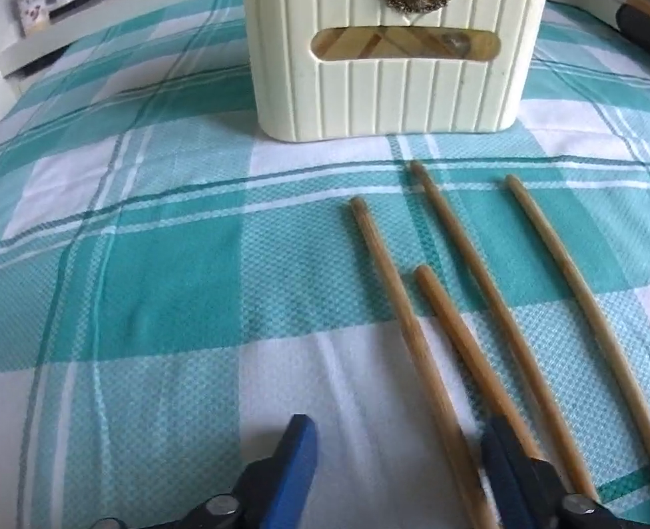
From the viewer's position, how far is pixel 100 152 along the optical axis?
25.1cm

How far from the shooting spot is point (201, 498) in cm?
10.9

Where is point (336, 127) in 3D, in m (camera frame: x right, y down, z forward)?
(0.004, -0.076, 0.220)

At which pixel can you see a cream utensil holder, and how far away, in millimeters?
(394, 47), 186 millimeters

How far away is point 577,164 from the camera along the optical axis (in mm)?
208

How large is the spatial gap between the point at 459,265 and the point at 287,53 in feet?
0.435

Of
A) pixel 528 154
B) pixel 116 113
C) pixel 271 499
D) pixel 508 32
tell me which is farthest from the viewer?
pixel 116 113

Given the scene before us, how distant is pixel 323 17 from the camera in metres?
0.171

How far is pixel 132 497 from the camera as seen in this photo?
0.109m

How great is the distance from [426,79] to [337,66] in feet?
0.156

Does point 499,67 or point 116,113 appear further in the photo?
point 116,113

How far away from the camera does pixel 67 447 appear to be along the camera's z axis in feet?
0.399

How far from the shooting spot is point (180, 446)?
0.121 m

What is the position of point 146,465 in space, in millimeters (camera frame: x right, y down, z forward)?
(-63, 63, 117)

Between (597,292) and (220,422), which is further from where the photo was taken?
(597,292)

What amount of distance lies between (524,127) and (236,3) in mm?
462

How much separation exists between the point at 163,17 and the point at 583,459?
26.40 inches

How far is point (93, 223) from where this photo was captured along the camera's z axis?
0.655ft
